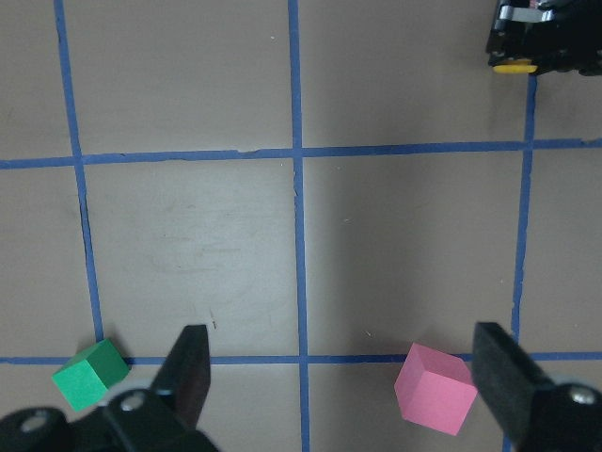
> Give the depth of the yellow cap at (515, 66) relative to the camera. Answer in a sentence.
From the viewpoint of this photo, the yellow cap at (515, 66) is 14.9 in away.
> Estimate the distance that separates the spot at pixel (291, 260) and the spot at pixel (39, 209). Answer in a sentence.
Measured point to point, the spot at pixel (291, 260) and the spot at pixel (39, 209) are 11.2 in apart.
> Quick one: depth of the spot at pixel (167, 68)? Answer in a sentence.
In this image, the depth of the spot at pixel (167, 68) is roughly 17.9 in.
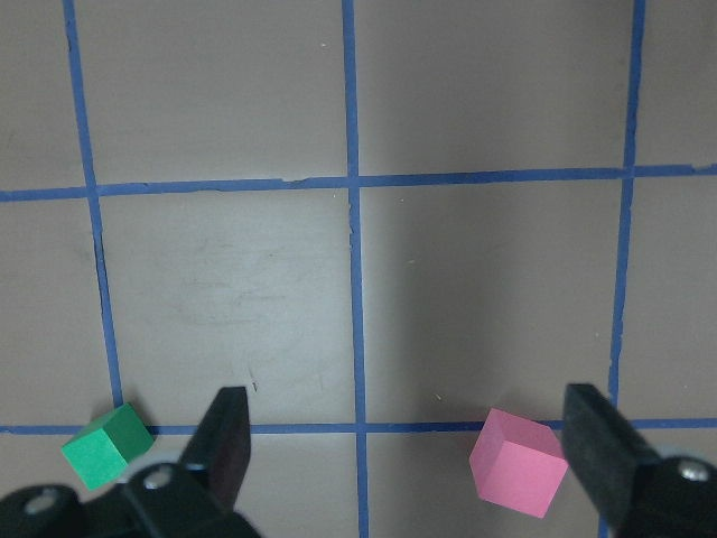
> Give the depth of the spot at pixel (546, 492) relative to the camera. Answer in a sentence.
From the viewpoint of this photo, the spot at pixel (546, 492) is 17.6 in away.
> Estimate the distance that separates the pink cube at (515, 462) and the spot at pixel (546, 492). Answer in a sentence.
Measured point to point, the pink cube at (515, 462) and the spot at pixel (546, 492) are 1.5 in apart.
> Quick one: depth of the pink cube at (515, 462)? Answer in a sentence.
In this image, the depth of the pink cube at (515, 462) is roughly 17.5 in.
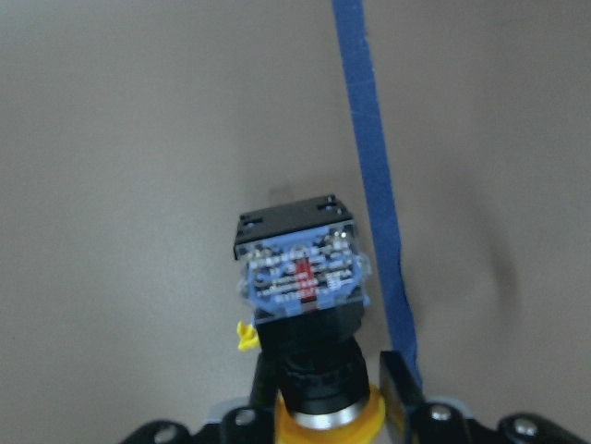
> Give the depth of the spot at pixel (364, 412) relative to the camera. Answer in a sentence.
From the viewpoint of this photo, the spot at pixel (364, 412) is 5.1 in away.
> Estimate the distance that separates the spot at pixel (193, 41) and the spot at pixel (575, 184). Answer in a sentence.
Measured point to point, the spot at pixel (193, 41) and the spot at pixel (575, 184) are 5.5 in apart.
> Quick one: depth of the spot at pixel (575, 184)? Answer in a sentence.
In this image, the depth of the spot at pixel (575, 184) is roughly 5.8 in.
